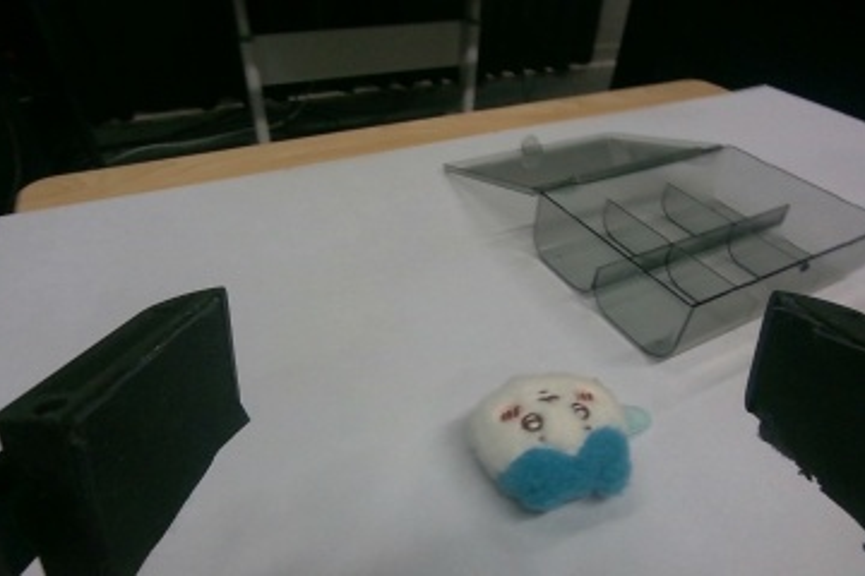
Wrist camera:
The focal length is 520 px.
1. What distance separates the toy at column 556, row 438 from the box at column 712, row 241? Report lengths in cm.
It's about 21.6 cm.
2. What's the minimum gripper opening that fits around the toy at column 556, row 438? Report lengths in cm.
Best guess: 6.2 cm.
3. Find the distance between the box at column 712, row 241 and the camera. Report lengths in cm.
The camera is 34.6 cm from the box at column 712, row 241.
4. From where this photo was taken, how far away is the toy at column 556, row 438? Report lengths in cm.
It's 20.3 cm away.
